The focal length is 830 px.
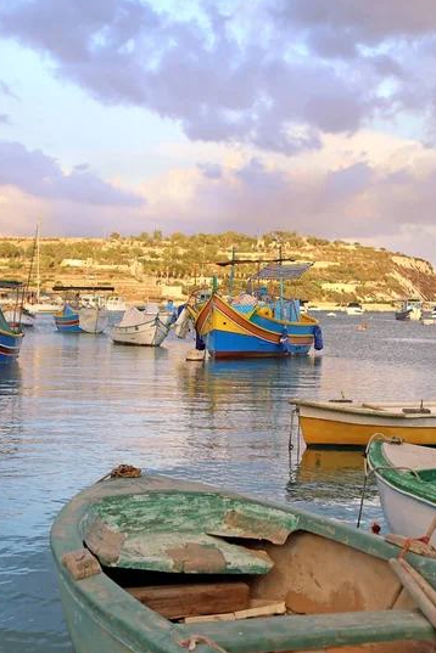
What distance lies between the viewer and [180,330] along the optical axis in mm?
50468

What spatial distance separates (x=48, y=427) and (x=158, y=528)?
10.4 m

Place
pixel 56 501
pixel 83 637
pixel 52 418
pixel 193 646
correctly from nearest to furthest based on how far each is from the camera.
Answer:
pixel 193 646
pixel 83 637
pixel 56 501
pixel 52 418

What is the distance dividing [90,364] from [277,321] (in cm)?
941

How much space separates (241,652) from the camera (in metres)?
4.02

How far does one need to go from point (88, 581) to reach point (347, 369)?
95.8 feet

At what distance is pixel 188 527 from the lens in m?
6.22

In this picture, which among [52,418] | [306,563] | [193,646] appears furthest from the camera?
[52,418]

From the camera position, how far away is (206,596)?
18.7 ft

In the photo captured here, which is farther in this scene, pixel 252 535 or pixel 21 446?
pixel 21 446

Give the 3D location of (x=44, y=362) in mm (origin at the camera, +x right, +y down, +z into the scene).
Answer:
(-6734, 1421, 32257)

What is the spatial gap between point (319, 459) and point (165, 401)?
851cm

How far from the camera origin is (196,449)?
46.7 feet

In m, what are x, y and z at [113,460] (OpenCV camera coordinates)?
(-1.63, 2.10, 13.02)

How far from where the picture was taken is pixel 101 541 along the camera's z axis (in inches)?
224

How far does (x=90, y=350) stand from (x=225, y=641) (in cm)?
3664

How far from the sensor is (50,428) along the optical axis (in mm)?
16083

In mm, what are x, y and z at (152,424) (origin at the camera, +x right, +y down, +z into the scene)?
(-1343, 2035, 17092)

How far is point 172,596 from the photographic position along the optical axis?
5596mm

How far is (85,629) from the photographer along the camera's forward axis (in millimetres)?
4711

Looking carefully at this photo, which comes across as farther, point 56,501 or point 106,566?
point 56,501

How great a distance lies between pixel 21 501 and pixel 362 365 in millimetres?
26879

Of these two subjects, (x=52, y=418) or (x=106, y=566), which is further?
(x=52, y=418)
